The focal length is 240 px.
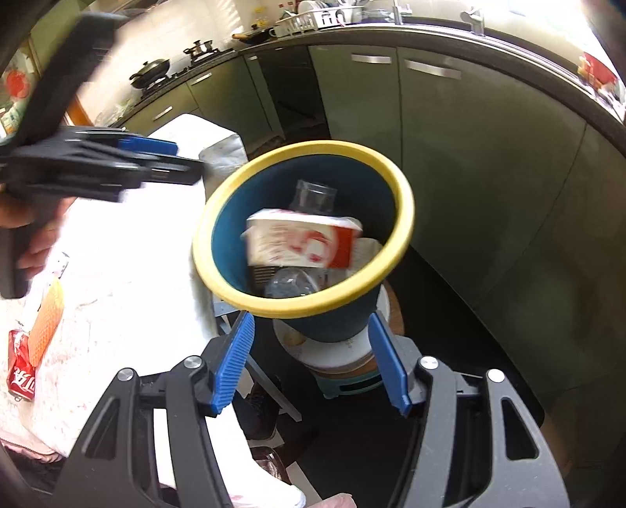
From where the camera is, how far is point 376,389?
65.2 cm

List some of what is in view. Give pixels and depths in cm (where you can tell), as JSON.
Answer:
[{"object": "white floral cloth", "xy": [129, 274], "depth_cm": 17.6}, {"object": "carton", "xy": [301, 242], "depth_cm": 25.8}, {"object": "crushed red can", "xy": [22, 375]}, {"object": "bin", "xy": [313, 301], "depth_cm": 17.4}, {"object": "low stool", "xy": [340, 379], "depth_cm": 44.9}]

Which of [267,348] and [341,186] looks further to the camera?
[267,348]

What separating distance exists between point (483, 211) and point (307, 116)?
2.771 ft

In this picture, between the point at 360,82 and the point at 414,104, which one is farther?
the point at 360,82

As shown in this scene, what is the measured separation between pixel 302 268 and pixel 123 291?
0.633ft

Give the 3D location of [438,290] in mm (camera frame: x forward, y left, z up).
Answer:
(756, -450, -121)

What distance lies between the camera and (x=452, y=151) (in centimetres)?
41.7

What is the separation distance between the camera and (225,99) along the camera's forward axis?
1.252 meters

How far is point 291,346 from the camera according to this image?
0.405 metres

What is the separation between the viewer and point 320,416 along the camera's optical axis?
64.2 cm

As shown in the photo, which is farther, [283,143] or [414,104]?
[283,143]

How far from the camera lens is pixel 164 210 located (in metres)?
0.223

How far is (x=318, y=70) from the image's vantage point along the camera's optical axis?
2.090 ft

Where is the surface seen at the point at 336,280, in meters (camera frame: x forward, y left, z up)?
(0.293, -0.032, -0.029)

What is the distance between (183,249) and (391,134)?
0.589 meters

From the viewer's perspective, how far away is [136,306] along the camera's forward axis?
0.501 ft

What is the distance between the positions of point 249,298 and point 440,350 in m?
0.713
